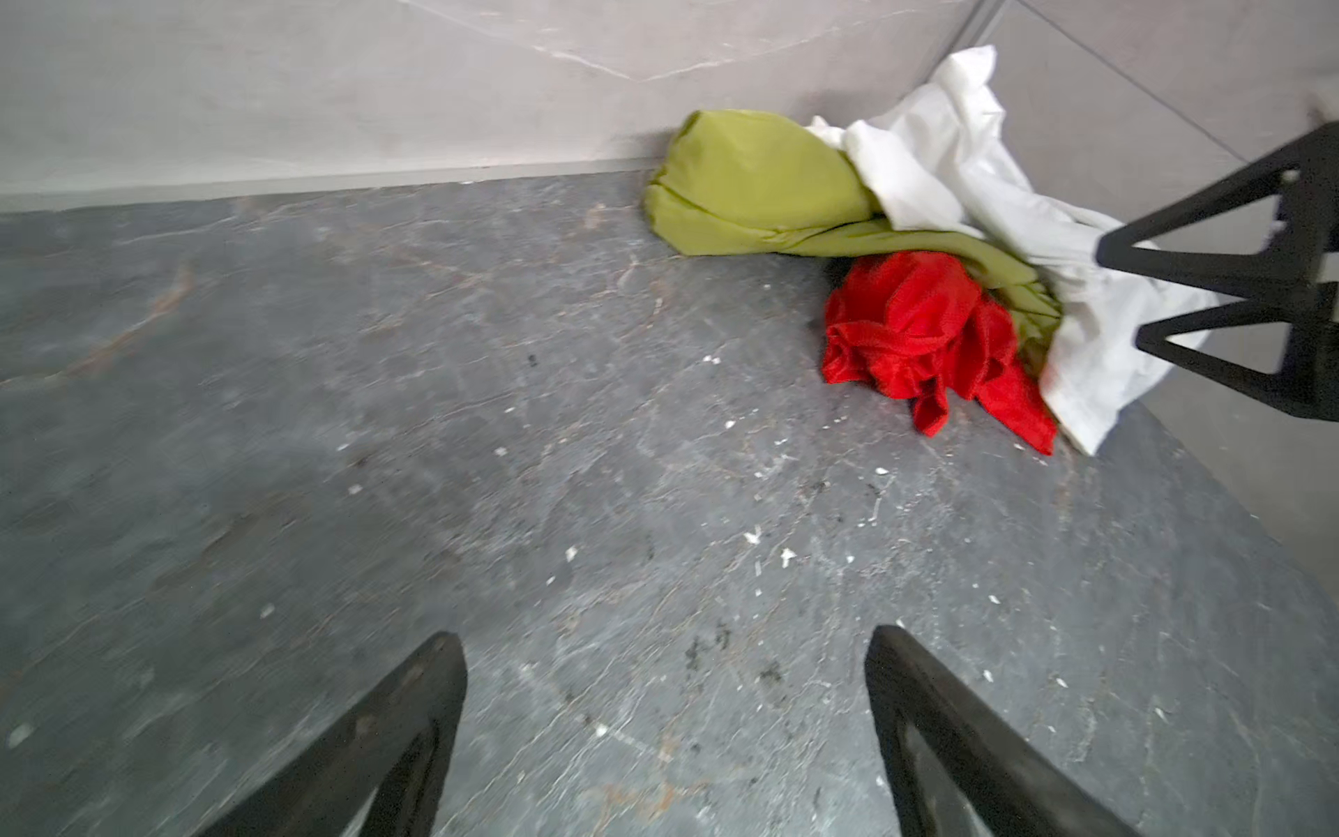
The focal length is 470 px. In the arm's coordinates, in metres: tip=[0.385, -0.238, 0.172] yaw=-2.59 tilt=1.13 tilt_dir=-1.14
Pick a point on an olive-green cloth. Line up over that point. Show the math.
Olive-green cloth: pixel (750, 187)
Going straight down, the gripper lands at: (574, 735)
Offset right in the picture ~ 0.093 m
Offset up in the picture ~ 0.340 m
Picture right, in the arm's axes = (cos(yaw), sin(yaw)) = (cos(-2.59), sin(-2.59)) = (-0.852, -0.524)
Picture up, in the arm's axes = (-sin(yaw), cos(yaw)) = (0.524, -0.852)
Move = offset right * picture right + offset up * picture up = 0.093 * (-0.852, -0.524) + 0.340 * (0.524, -0.852) = (0.099, -0.338) m
New position = tip + move = (0.385, -0.238) + (0.099, -0.338) = (0.484, -0.576) m
Length of the move = sqrt(0.099**2 + (-0.338)**2) = 0.352 m
Lined up before the move (within 0.02 m)? 0.352 >= 0.02, so no
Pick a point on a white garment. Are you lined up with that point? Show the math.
White garment: pixel (941, 172)
Going straight down, the gripper lands at: (574, 735)
Offset right in the picture ~ 0.252 m
Offset up in the picture ~ 0.365 m
Picture right, in the arm's axes = (cos(yaw), sin(yaw)) = (cos(-2.59), sin(-2.59)) = (-0.852, -0.524)
Picture up, in the arm's axes = (-sin(yaw), cos(yaw)) = (0.524, -0.852)
Move = offset right * picture right + offset up * picture up = 0.252 * (-0.852, -0.524) + 0.365 * (0.524, -0.852) = (-0.023, -0.443) m
New position = tip + move = (0.385, -0.238) + (-0.023, -0.443) = (0.362, -0.681) m
Length of the move = sqrt((-0.023)**2 + (-0.443)**2) = 0.444 m
Lined up (within 0.02 m)? 0.444 >= 0.02, so no
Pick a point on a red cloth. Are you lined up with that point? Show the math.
Red cloth: pixel (918, 333)
Going straight down, the gripper lands at: (574, 735)
Offset right in the picture ~ 0.225 m
Offset up in the picture ~ 0.237 m
Picture right, in the arm's axes = (cos(yaw), sin(yaw)) = (cos(-2.59), sin(-2.59)) = (-0.852, -0.524)
Picture up, in the arm's axes = (-sin(yaw), cos(yaw)) = (0.524, -0.852)
Move = offset right * picture right + offset up * picture up = 0.225 * (-0.852, -0.524) + 0.237 * (0.524, -0.852) = (-0.068, -0.320) m
New position = tip + move = (0.385, -0.238) + (-0.068, -0.320) = (0.317, -0.558) m
Length of the move = sqrt((-0.068)**2 + (-0.320)**2) = 0.327 m
Lined up (within 0.02 m)? 0.327 >= 0.02, so no
